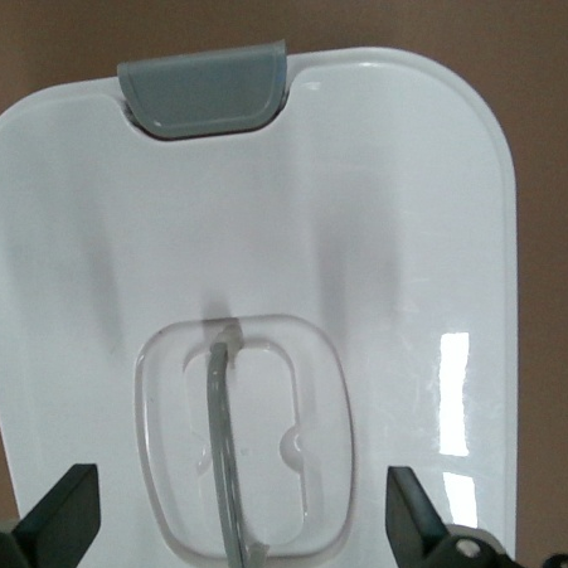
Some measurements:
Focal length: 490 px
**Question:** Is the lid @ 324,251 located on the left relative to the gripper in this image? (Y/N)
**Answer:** N

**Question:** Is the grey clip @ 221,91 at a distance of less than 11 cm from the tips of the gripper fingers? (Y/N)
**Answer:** N

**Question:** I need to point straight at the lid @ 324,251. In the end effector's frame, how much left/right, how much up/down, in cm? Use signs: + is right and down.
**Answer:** 3, -8

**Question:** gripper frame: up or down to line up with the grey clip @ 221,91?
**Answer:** up

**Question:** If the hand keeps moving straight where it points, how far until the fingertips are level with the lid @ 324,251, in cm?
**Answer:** 4

